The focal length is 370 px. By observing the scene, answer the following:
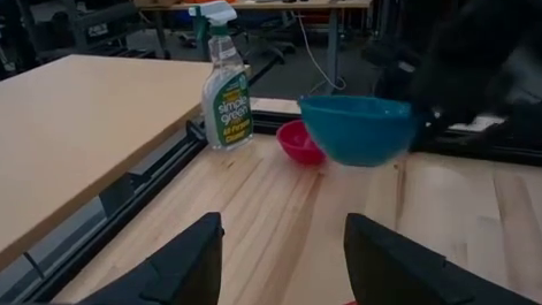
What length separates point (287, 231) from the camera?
0.54 metres

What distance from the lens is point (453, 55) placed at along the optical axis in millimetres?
322

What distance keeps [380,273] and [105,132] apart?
0.79 metres

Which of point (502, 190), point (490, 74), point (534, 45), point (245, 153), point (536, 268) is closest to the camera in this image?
point (534, 45)

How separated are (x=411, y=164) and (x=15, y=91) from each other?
106.5 cm

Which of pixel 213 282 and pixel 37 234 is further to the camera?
pixel 37 234

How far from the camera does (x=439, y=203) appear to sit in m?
0.58

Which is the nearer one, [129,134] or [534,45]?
[534,45]

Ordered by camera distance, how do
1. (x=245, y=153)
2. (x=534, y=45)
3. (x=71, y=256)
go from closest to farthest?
(x=534, y=45) < (x=71, y=256) < (x=245, y=153)

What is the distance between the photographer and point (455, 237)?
0.51m

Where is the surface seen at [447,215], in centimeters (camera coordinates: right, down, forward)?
(25.8, 9.4, 55.1)

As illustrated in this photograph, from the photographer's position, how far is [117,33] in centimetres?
371.5

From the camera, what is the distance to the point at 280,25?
405.3 cm

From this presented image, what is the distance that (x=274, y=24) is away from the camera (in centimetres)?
401.9

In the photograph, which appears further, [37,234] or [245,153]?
[245,153]

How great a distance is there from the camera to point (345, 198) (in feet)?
1.97

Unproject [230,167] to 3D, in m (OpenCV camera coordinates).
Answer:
(-0.077, 0.029, 0.705)

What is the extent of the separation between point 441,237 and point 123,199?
1.611ft

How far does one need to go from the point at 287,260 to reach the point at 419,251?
16.87 inches

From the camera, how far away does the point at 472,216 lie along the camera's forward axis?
54.5 centimetres

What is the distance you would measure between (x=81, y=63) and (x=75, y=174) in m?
0.78

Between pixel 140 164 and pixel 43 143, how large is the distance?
0.22 meters

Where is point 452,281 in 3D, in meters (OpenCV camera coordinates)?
(0.033, 0.023, 0.067)
